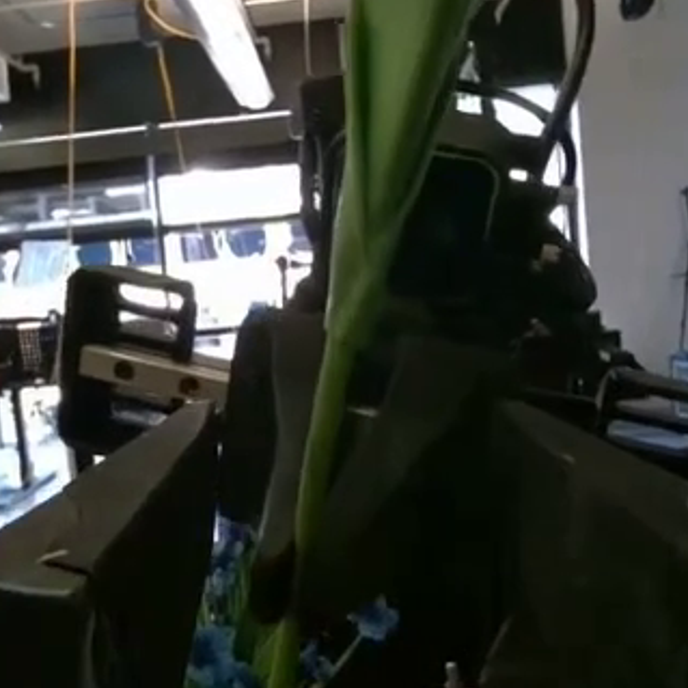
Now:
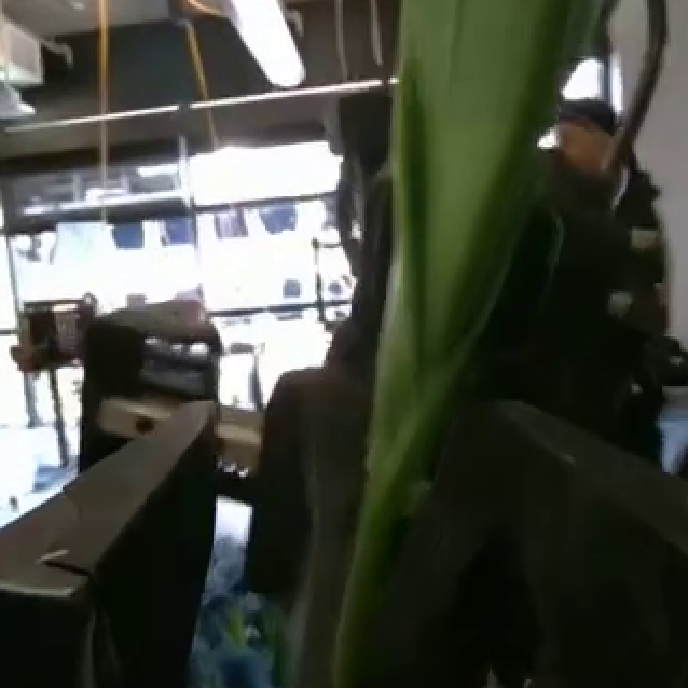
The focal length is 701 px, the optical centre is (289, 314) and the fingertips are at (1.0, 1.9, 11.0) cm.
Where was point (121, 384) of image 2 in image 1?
[96, 341]
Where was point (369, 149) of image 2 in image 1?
[328, 128]
